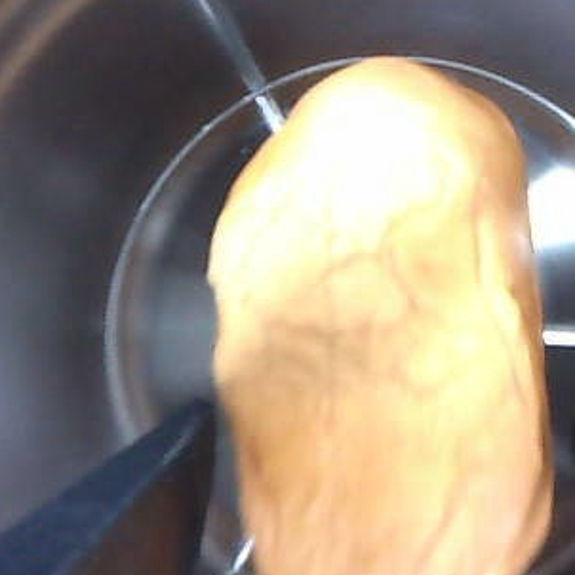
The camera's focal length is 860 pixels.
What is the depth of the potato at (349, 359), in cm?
12.1
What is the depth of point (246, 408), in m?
0.119
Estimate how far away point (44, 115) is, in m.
0.142
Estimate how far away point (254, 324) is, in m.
0.119
